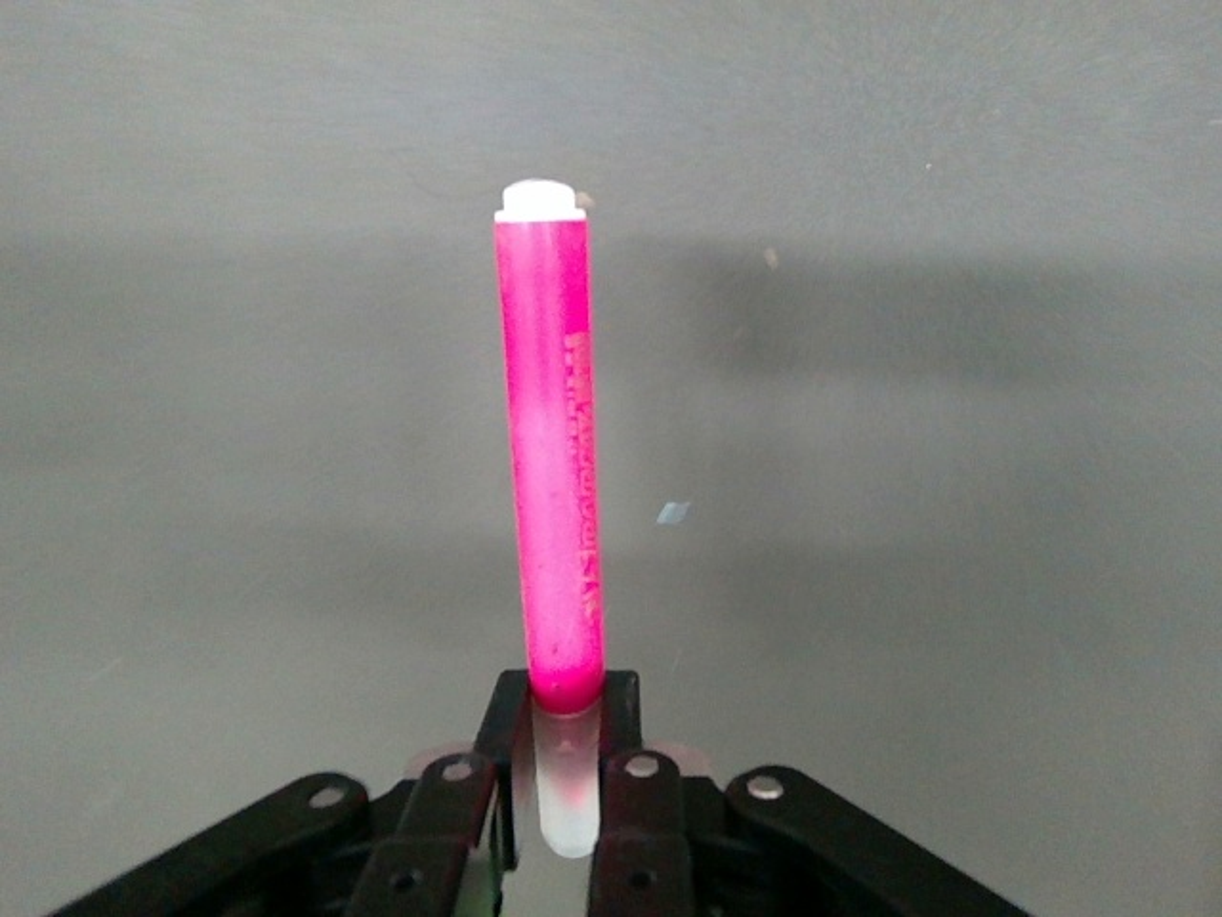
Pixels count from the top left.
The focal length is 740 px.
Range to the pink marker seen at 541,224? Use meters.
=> About 0.125 m.
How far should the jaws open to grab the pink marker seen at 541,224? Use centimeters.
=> About 1.5 cm.
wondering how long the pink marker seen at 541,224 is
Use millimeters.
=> About 101 mm.
